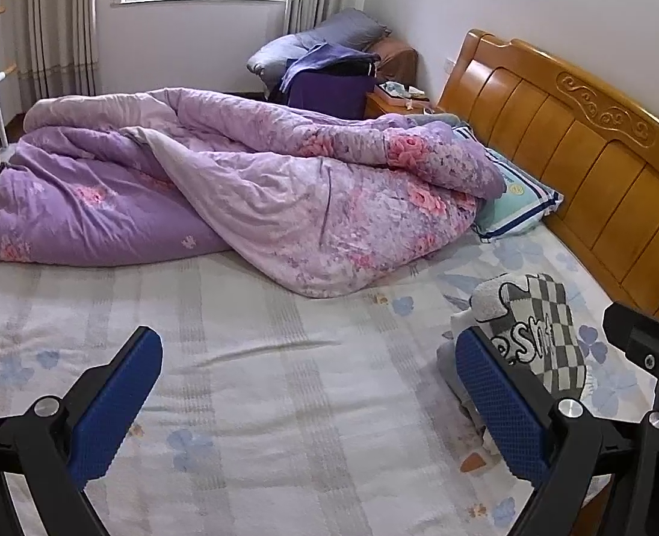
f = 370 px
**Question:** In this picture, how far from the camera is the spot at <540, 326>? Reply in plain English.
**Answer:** The depth of the spot at <540, 326> is 616 mm.

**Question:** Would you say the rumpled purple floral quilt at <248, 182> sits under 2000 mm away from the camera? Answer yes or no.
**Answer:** yes

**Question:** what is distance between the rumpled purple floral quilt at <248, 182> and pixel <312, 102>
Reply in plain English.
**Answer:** The 3D distance between the rumpled purple floral quilt at <248, 182> and pixel <312, 102> comes to 1366 mm.

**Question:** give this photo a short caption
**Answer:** robot grippers over an unmade bed

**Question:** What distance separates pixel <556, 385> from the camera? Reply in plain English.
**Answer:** The distance between the lens and pixel <556, 385> is 612 mm.

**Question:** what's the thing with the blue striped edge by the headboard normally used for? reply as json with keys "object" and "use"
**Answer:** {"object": "pillow", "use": "resting your head on while sleeping"}

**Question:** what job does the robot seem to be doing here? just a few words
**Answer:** tidying up a bed

